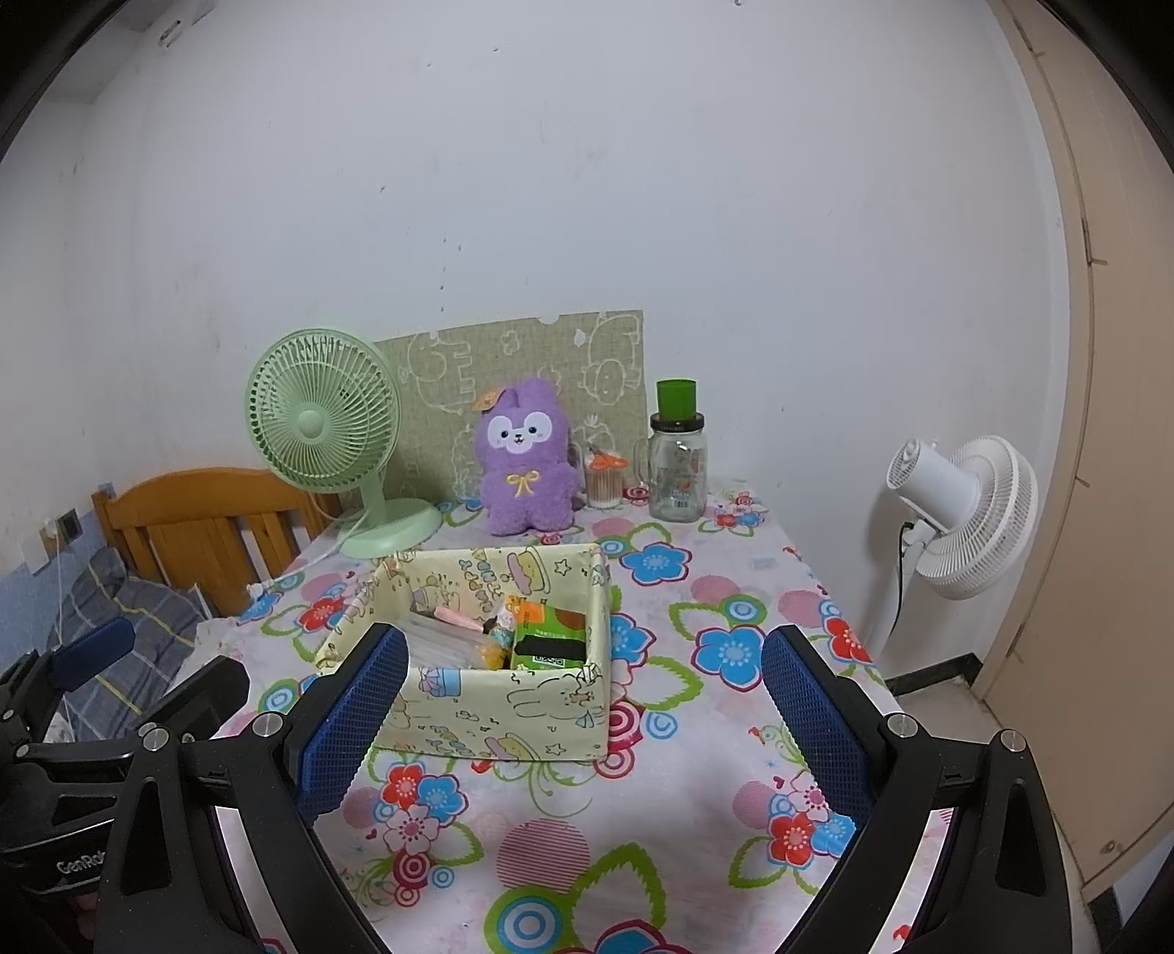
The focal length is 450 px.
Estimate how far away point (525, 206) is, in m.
0.557
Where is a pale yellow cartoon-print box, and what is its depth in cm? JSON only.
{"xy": [467, 713], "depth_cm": 25.3}
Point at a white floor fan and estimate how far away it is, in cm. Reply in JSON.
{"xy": [963, 485], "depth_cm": 52.1}
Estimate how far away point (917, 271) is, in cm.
55.9
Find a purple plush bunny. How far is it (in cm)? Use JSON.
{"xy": [523, 435], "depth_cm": 60.7}
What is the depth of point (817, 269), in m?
0.580
